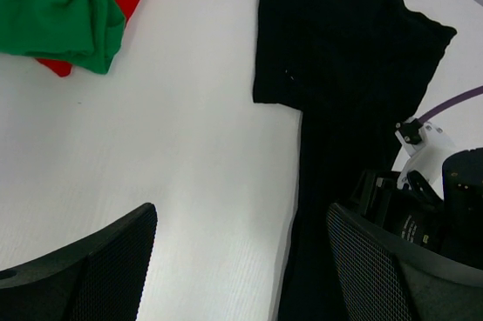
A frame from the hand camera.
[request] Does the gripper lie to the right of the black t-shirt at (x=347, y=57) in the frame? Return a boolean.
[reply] False
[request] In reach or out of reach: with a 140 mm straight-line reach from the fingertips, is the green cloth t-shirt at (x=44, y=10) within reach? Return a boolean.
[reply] False
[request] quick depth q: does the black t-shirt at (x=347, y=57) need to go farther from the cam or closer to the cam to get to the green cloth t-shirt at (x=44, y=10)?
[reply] Closer
